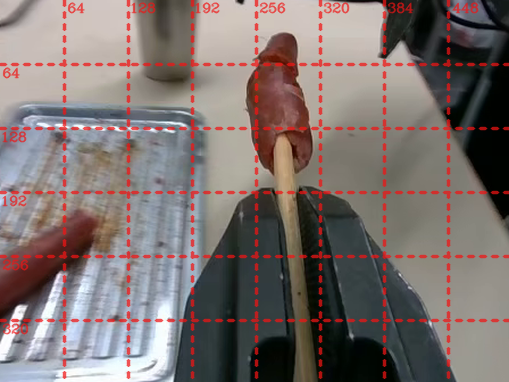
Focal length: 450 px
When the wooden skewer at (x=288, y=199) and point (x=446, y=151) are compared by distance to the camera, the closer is the wooden skewer at (x=288, y=199).
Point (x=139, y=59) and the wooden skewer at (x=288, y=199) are sixteen inches apart.
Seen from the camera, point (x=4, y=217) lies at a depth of ten inches.
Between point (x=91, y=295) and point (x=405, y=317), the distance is seven inches.
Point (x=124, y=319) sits eight inches from the camera.
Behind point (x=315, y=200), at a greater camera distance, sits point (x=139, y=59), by fifteen inches.
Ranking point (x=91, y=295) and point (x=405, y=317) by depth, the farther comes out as point (x=91, y=295).
